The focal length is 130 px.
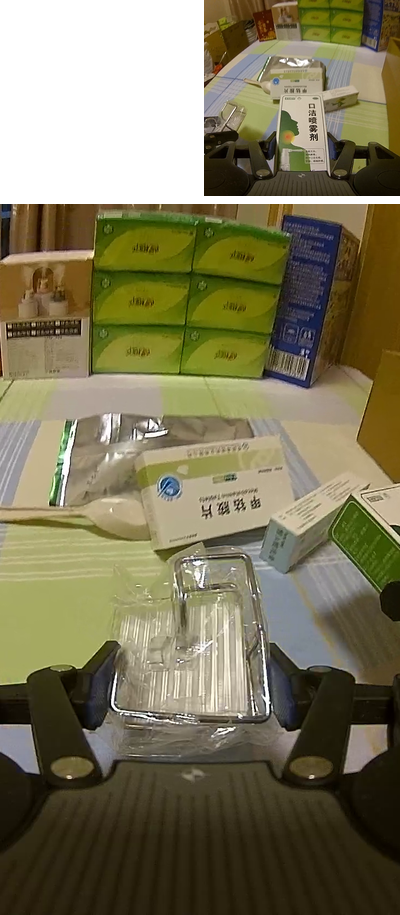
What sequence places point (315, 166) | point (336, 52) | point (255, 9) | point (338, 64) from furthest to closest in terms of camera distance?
point (255, 9) → point (336, 52) → point (338, 64) → point (315, 166)

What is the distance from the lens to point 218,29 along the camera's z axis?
1155 millimetres

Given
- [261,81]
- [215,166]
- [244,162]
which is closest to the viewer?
[215,166]

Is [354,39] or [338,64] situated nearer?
[338,64]

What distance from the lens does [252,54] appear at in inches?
21.03

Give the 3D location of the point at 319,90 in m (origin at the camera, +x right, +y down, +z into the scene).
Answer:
(0.038, -0.016, 0.290)

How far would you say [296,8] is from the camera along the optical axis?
46.6 centimetres

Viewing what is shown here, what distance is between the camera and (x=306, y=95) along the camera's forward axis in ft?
0.512

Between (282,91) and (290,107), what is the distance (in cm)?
16.1

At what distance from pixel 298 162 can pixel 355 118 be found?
0.195 meters

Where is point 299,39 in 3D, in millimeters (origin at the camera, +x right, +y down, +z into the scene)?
(-11, -269, 574)

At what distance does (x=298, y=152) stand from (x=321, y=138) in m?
0.027

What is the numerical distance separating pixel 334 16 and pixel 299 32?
0.178 metres

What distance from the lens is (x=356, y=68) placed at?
0.390m

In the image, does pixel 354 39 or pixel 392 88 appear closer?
pixel 392 88

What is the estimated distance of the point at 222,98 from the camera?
353 millimetres

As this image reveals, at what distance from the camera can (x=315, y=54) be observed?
46.7 centimetres

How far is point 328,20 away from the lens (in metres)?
0.466

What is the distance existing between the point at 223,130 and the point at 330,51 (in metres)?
0.452

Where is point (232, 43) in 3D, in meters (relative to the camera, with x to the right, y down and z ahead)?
(-0.659, -0.525, 1.063)

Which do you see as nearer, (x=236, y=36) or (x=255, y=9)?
(x=236, y=36)

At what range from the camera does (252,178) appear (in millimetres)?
52

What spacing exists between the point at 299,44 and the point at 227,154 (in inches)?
22.12
